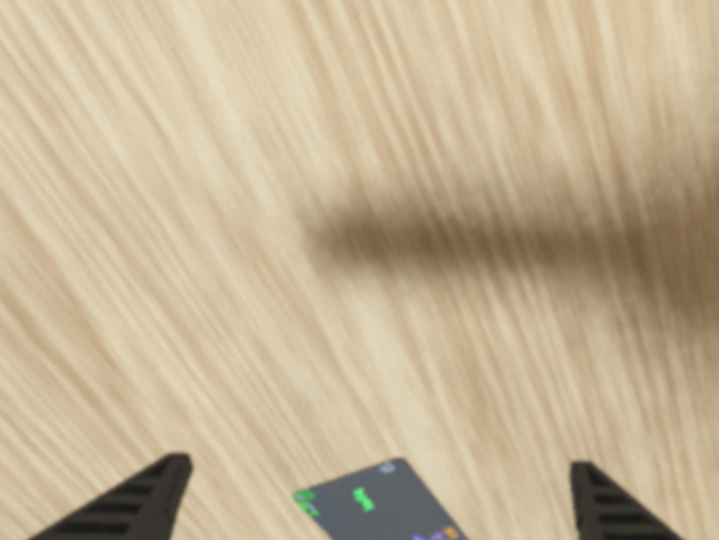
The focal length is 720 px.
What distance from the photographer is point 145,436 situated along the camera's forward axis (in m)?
0.288

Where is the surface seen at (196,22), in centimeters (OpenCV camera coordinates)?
(-4.1, -6.3, 19.9)

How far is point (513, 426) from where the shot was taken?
0.256m

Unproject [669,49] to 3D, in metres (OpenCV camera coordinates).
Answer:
(0.080, -0.057, 0.180)

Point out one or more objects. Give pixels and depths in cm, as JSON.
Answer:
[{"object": "card", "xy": [396, 532], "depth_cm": 29.7}]

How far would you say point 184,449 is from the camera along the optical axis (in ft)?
0.947

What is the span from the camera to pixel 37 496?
0.318 meters

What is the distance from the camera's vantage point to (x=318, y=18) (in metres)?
0.193

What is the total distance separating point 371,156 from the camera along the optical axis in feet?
0.689

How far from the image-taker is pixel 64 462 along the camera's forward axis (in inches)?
11.93

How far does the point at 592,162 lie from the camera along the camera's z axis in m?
0.199
